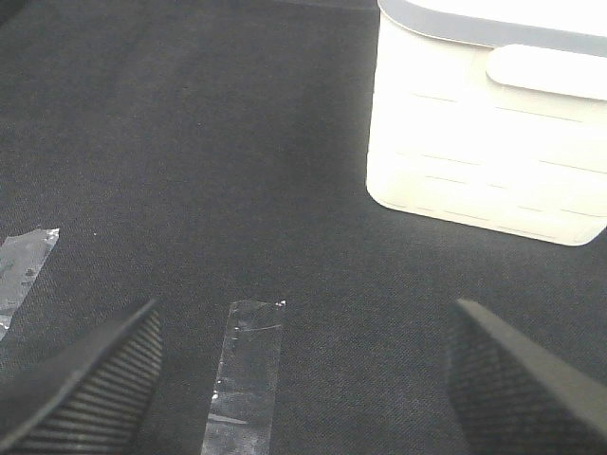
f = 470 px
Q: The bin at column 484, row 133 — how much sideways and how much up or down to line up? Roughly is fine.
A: right by 14 centimetres and up by 0 centimetres
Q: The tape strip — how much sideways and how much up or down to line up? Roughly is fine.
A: left by 4 centimetres and down by 16 centimetres
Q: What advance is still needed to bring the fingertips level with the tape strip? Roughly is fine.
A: 18 centimetres
